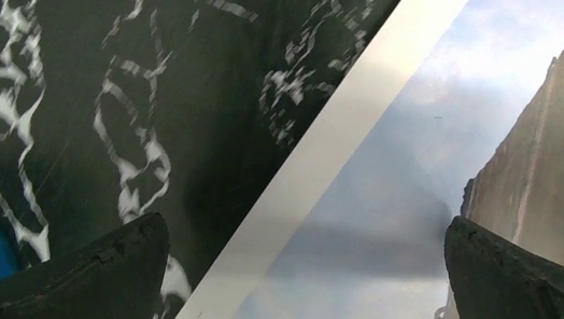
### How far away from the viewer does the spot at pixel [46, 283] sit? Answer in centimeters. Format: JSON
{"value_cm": 9.1}

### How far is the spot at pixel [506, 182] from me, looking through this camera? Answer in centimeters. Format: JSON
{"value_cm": 14.5}

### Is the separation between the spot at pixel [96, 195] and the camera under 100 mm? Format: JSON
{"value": false}

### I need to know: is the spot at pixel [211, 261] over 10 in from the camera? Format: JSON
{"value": false}

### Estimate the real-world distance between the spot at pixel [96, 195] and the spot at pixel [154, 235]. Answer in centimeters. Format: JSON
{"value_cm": 4.0}

